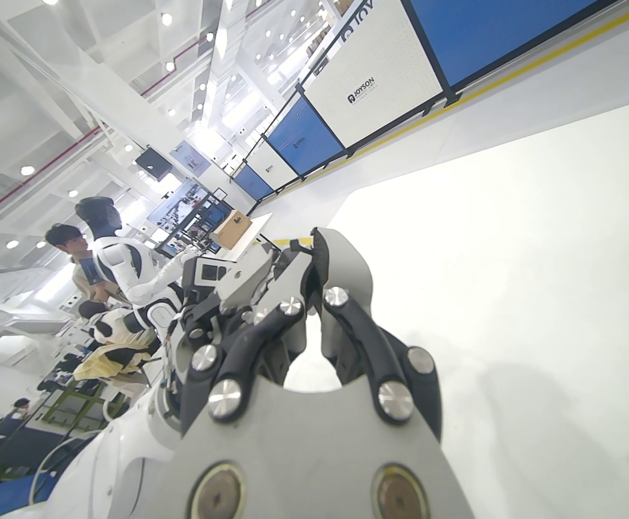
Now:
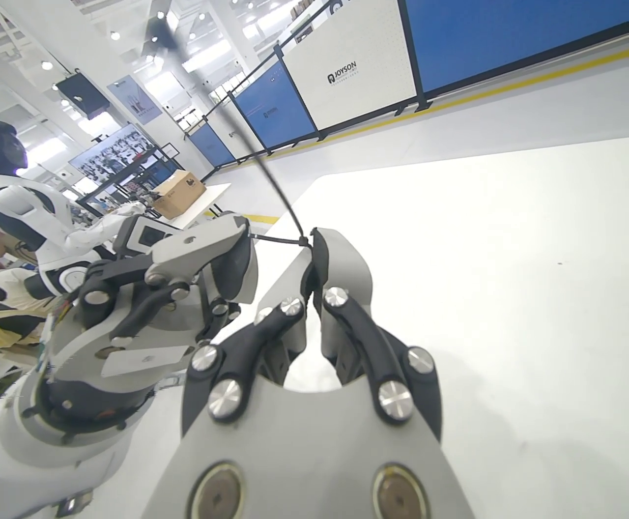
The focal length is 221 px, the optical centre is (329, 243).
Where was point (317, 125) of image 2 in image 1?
[344, 144]
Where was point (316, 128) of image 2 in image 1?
[344, 146]
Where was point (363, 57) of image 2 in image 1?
[380, 71]
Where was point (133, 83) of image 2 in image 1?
[188, 146]
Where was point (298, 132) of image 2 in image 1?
[327, 154]
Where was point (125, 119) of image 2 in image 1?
[184, 175]
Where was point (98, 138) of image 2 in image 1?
[166, 195]
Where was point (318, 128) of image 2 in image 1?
[345, 146]
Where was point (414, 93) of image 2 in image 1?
[439, 89]
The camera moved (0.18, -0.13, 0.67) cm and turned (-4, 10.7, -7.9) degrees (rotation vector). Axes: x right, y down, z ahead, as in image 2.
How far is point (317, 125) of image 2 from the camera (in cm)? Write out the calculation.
In image 1: (344, 144)
Lens distortion: small
Corrected for the turn = (344, 144) rotated by (4, -10.7, 7.9) degrees = (318, 125)
Disparity in x = 318 - 317 = 1 px, too small to triangulate
Depth by eye ≈ 295.3 cm
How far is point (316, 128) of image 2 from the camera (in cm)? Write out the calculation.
In image 1: (344, 146)
Lens distortion: small
Corrected for the turn = (344, 146) rotated by (4, -10.7, 7.9) degrees = (317, 127)
Disparity in x = 317 - 316 = 1 px, too small to triangulate
Depth by eye ≈ 300.2 cm
